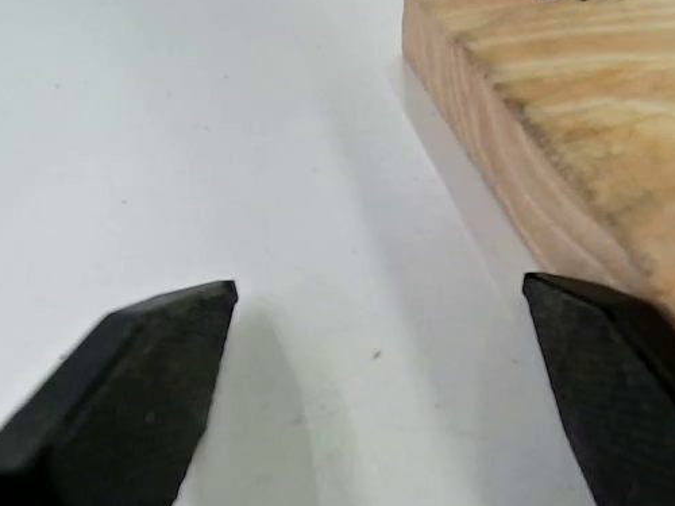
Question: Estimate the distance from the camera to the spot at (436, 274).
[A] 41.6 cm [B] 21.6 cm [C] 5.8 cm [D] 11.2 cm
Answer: D

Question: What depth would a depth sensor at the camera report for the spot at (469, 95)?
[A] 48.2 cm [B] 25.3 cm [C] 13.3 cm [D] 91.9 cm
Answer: C

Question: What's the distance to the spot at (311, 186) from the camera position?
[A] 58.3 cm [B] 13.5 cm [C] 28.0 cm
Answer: B

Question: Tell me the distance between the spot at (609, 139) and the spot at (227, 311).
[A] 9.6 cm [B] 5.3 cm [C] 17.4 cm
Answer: A

